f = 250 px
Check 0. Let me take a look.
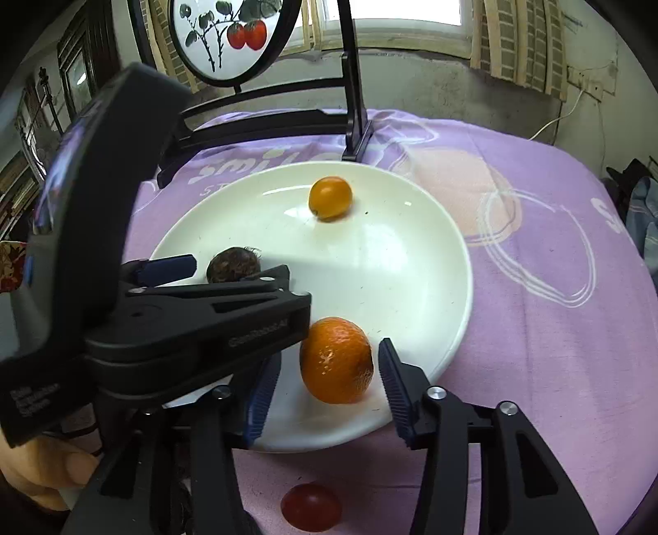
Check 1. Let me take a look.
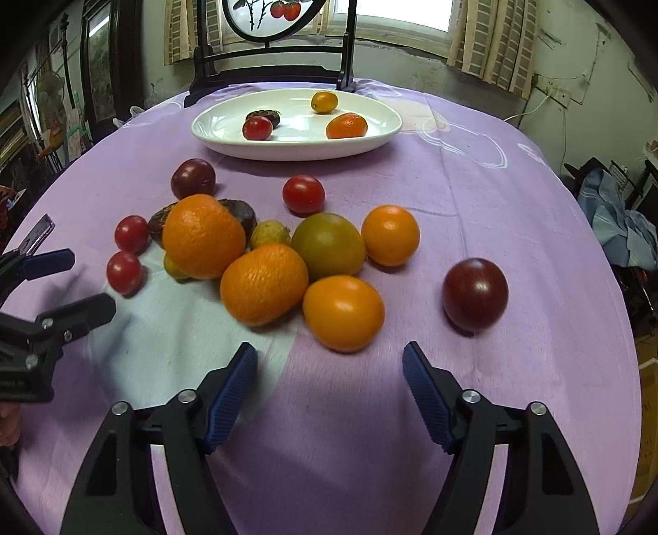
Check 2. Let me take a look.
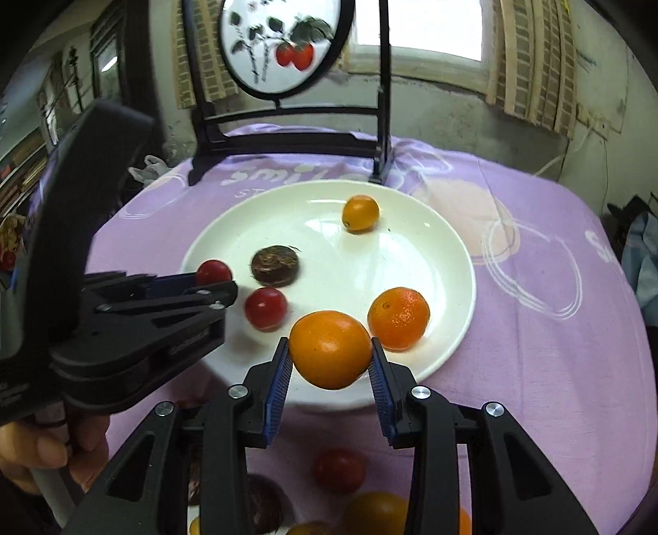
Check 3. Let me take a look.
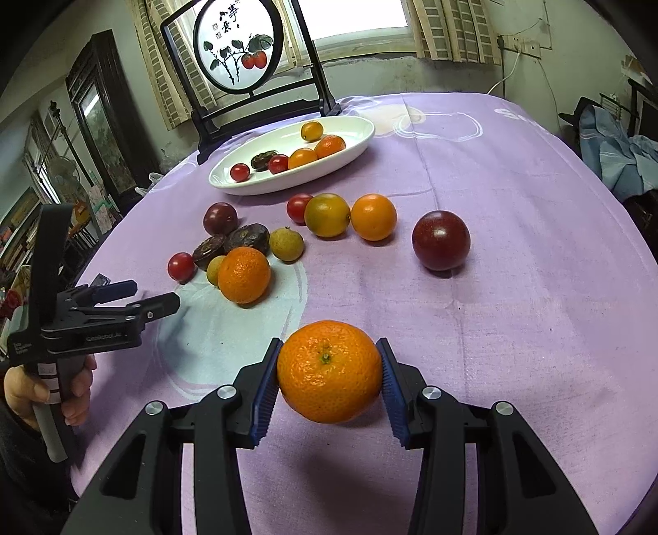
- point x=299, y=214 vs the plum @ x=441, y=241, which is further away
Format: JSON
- {"estimate": "point x=299, y=214"}
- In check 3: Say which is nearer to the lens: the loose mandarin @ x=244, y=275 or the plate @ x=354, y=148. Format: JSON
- {"estimate": "loose mandarin"}
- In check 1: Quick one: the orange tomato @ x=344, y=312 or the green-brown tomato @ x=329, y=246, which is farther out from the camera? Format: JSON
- {"estimate": "green-brown tomato"}
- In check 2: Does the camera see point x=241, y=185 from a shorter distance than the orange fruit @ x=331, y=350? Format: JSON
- {"estimate": false}
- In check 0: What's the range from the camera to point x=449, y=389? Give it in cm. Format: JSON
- {"estimate_cm": 13.3}
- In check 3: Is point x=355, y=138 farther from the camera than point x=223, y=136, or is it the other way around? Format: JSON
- {"estimate": "point x=223, y=136"}
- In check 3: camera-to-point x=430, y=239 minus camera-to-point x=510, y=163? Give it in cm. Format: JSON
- {"estimate_cm": -7.6}
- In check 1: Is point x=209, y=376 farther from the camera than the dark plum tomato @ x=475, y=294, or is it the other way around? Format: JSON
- {"estimate": "dark plum tomato @ x=475, y=294"}
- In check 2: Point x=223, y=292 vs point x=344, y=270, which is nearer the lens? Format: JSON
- {"estimate": "point x=223, y=292"}
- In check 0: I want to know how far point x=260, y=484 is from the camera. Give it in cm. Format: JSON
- {"estimate_cm": 11.0}
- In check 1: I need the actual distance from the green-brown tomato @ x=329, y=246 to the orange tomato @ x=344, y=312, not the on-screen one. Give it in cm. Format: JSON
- {"estimate_cm": 3.8}
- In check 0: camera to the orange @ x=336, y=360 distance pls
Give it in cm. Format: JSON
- {"estimate_cm": 10.8}
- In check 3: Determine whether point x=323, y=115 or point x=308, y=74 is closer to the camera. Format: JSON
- {"estimate": "point x=323, y=115"}
